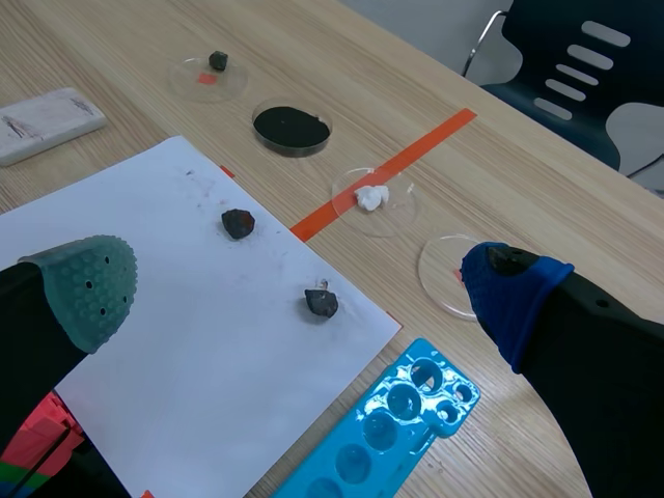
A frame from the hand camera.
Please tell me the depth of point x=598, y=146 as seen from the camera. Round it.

105 centimetres

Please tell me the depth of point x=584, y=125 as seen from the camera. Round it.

108 centimetres

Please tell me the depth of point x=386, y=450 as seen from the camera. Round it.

21 centimetres

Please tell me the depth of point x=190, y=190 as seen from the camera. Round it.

38 centimetres

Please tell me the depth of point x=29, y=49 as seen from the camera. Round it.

46 centimetres

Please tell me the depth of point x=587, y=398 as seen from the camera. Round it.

8 centimetres

